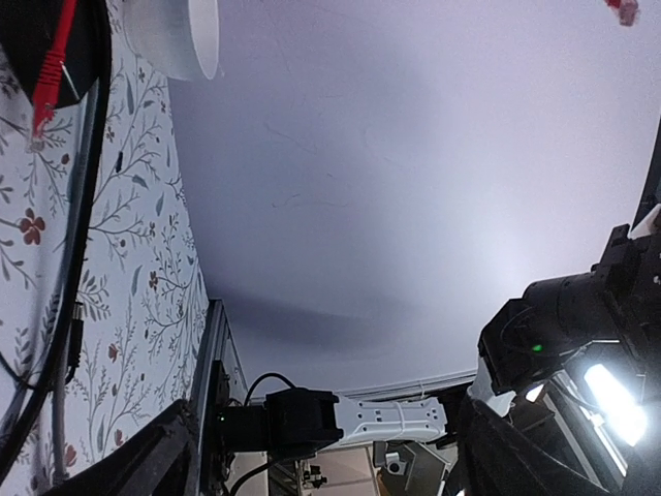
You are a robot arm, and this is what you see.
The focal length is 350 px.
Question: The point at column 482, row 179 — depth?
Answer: 51.9 cm

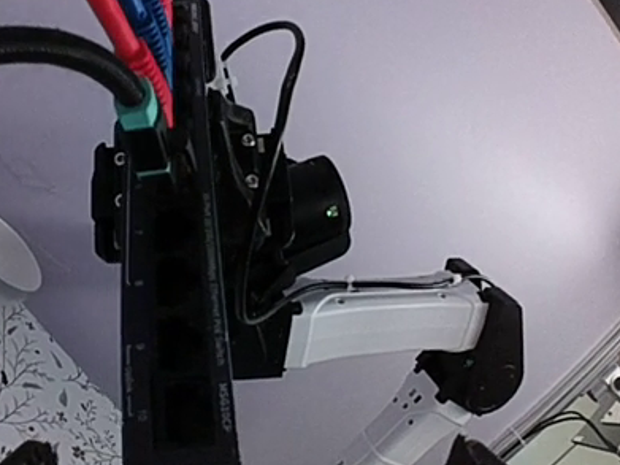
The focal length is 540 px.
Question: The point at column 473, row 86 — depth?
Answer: 72.7 cm

